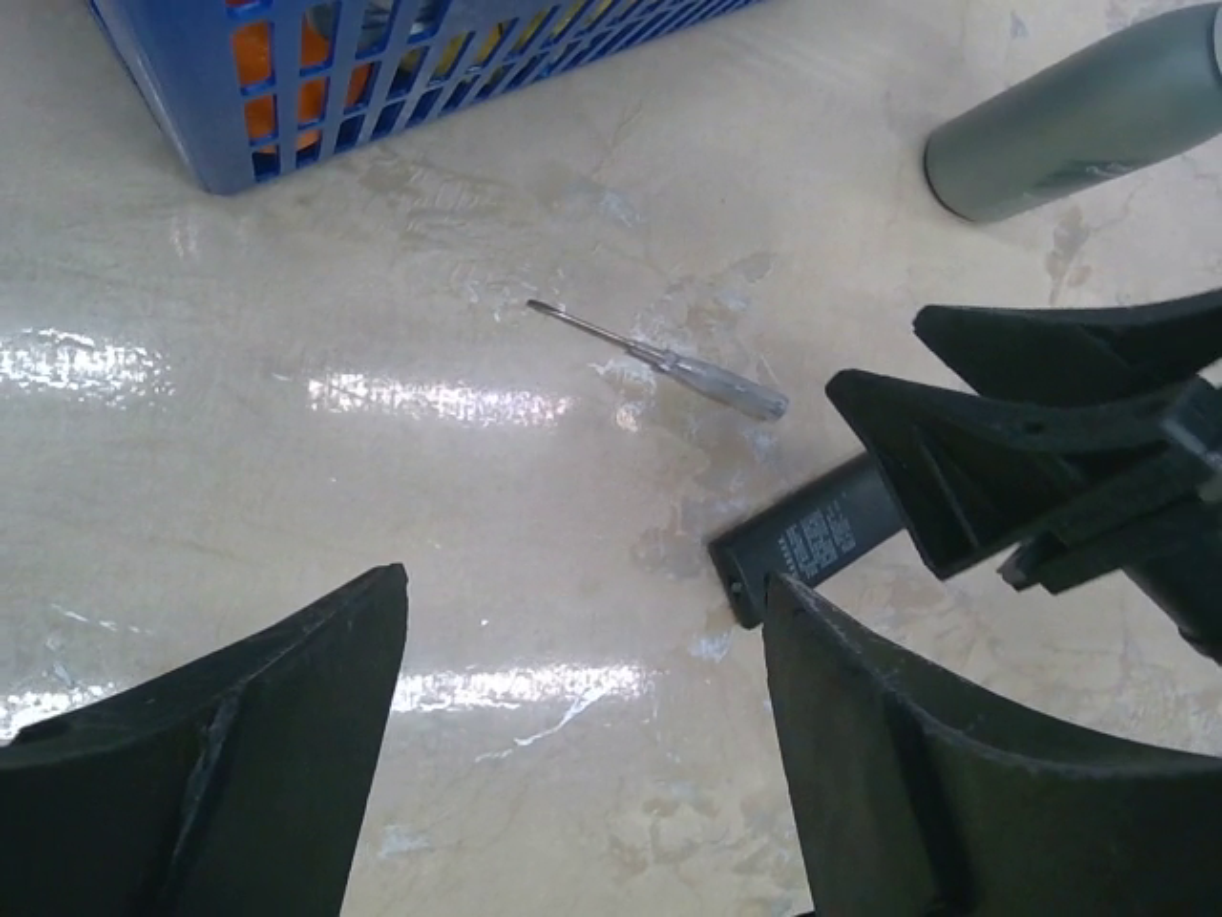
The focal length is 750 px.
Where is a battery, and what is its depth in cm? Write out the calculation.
Location: (829, 524)
Opposite edges: (782, 501), (827, 577)
Apparent size = sqrt((827 - 782)^2 + (577 - 501)^2) = 88 px
Real size: about 4.4 cm
Depth = focal length * real size / apparent size = 750 * 4.4 / 88 = 37.5 cm
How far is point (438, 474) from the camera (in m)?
0.304
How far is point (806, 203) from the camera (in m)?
0.391
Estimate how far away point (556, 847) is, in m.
0.322
